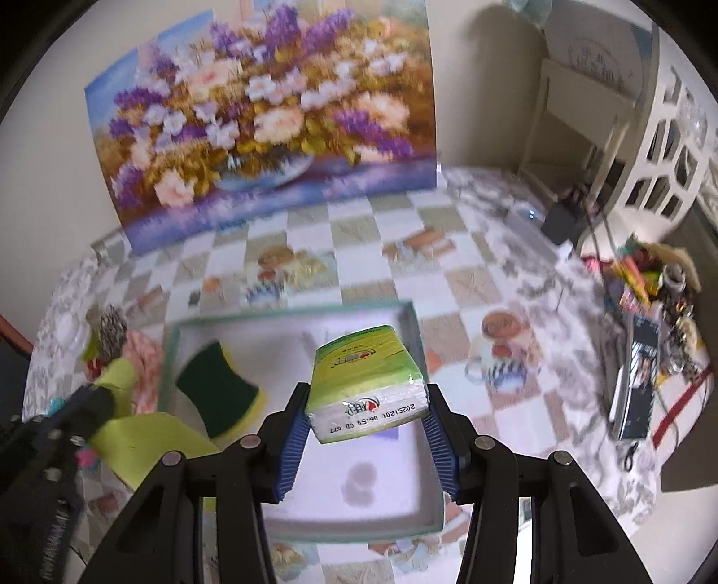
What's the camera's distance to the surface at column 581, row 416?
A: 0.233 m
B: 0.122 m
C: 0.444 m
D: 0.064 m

A

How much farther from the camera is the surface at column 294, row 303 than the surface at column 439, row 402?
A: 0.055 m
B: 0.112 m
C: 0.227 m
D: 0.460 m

C

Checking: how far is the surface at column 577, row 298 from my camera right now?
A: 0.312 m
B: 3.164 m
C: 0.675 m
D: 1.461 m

A

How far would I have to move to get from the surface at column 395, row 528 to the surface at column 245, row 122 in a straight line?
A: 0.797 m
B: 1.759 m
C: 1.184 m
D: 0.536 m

D

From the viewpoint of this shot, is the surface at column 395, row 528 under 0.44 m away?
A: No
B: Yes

B

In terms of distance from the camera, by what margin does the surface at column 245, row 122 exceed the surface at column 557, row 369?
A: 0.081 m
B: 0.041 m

B

